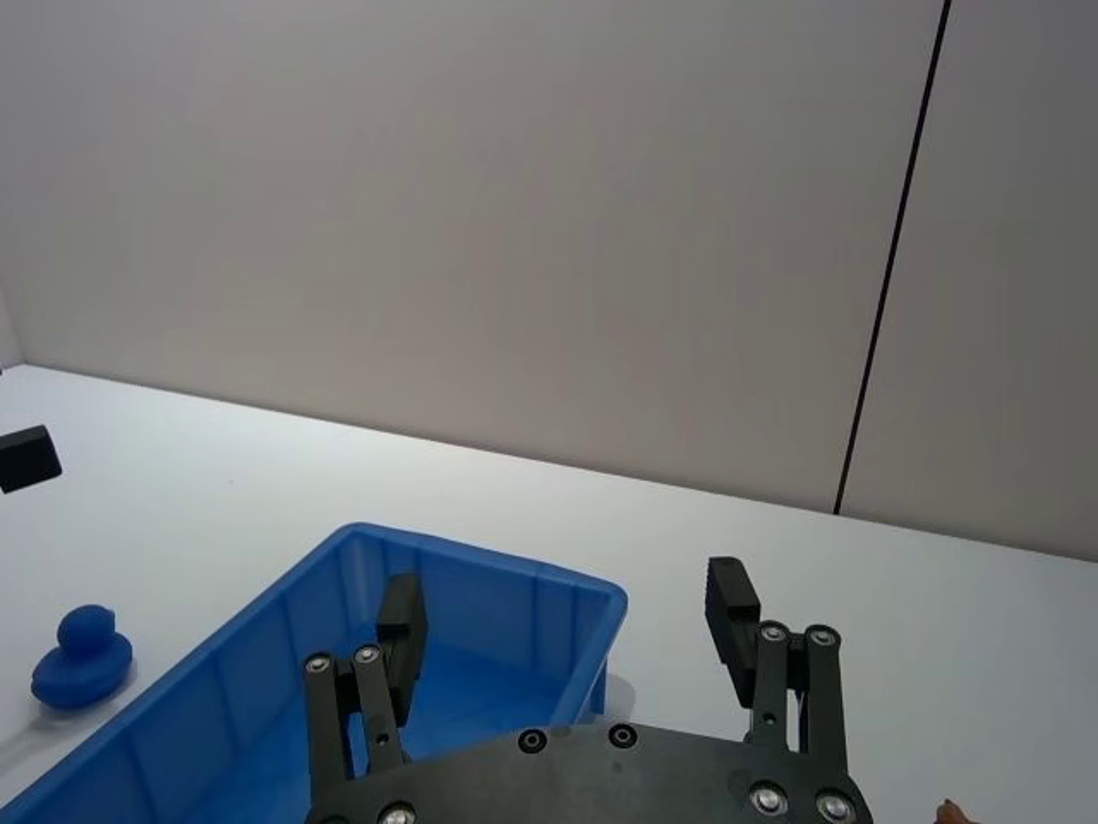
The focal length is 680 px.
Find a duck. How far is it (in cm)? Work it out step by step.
Pixel: (79, 656)
Endpoints: (56, 646), (122, 684)
Size in pixels = √((122 - 56)² + (684 - 646)²) = 76 px
Actual size ≈ 4.1 cm
Depth = focal length · actual size / size in pixels = 680 · 4.1 / 76 = 36.7 cm
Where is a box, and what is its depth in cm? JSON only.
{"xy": [259, 672], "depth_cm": 34.2}
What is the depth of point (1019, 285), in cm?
46.3
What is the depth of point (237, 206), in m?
0.652
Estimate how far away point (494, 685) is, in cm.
38.4
